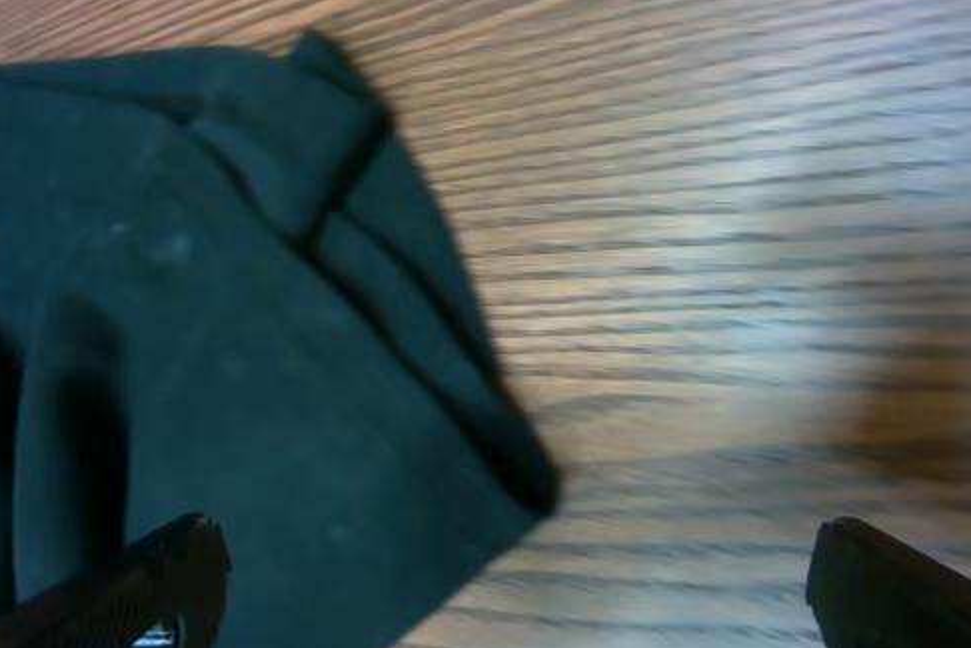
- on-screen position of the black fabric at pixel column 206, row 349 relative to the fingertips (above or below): Above.
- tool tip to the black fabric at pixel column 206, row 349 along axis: 3.1in.
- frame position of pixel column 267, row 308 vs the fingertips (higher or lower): Higher.
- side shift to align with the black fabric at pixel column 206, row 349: 3.3in to the left.
